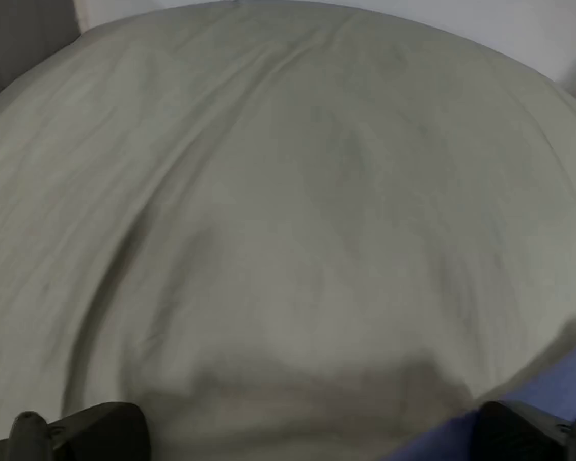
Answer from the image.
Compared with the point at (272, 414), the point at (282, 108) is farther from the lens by 110 millimetres.
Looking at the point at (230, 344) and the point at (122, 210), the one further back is the point at (122, 210).
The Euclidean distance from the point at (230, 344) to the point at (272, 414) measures 27 millimetres.
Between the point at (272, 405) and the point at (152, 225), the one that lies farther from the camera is the point at (152, 225).
